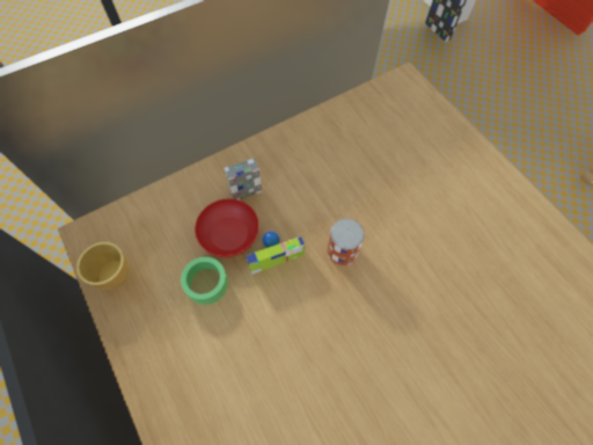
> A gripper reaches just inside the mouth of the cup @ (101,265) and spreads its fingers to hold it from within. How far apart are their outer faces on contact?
9cm
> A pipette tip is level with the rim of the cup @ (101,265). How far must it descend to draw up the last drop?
7cm
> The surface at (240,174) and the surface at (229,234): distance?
15cm
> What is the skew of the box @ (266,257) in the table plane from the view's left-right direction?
21 deg
